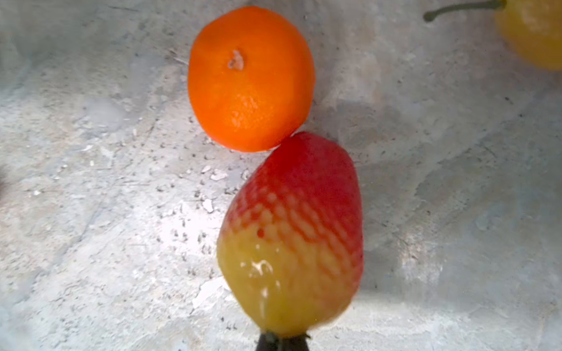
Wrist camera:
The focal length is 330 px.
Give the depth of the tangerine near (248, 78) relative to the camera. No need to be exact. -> 0.10 m
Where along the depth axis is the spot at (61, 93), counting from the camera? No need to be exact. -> 0.14 m
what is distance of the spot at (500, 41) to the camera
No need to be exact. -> 0.11 m
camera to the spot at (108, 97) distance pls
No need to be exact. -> 0.13 m
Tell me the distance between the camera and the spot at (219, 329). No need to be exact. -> 0.15 m
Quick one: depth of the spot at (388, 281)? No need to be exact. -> 0.13 m
